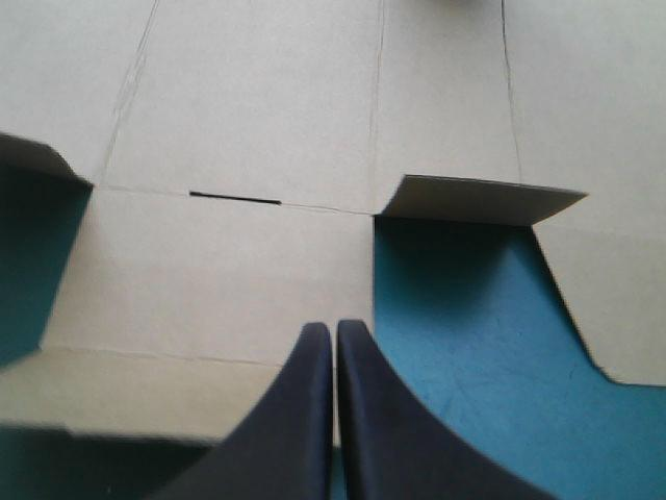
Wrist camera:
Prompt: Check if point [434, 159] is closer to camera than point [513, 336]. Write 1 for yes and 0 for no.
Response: 0

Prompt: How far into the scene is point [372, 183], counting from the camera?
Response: 31.9 centimetres.

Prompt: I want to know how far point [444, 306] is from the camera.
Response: 28.3 centimetres.

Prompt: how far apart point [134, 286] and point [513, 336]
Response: 20.3 centimetres.

